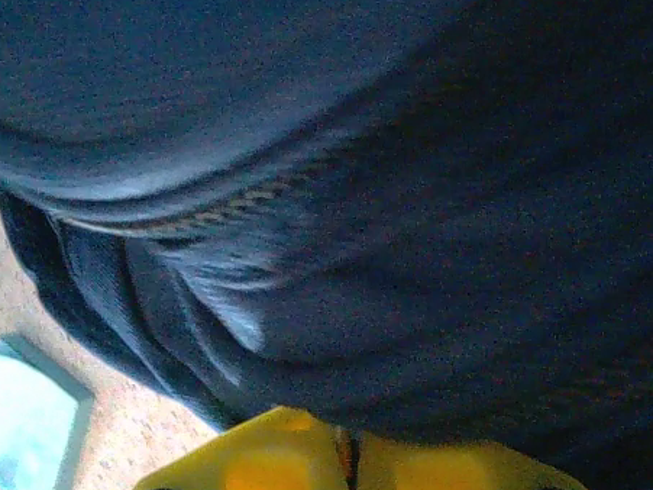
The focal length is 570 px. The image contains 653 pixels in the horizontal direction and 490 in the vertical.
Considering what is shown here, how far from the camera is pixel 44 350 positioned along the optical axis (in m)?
0.328

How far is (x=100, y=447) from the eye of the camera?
11.94 inches

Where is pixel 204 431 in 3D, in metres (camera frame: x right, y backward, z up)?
(-0.055, -0.264, -0.084)

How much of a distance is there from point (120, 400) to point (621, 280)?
0.276m

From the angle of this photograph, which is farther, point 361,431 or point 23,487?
point 23,487

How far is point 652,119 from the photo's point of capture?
0.067m

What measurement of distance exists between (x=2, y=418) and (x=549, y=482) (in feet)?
1.116

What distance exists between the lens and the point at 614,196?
6.8 cm

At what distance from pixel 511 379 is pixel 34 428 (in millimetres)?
314

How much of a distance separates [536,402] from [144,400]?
25.0 cm

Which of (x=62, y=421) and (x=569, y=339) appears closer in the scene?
(x=569, y=339)

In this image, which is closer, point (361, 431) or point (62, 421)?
point (361, 431)

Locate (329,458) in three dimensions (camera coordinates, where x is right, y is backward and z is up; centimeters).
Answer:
(0.0, -7.2, -2.6)

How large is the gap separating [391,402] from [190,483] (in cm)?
2.6

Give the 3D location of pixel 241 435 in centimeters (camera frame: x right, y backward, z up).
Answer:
(-1.1, -7.7, -2.5)

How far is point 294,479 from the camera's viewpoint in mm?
72

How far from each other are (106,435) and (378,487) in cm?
27.4

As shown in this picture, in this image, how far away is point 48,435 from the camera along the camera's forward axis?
0.310 m

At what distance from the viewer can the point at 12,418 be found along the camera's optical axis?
32.3 centimetres

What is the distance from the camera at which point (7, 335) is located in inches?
13.28

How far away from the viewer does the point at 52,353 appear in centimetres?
32.4
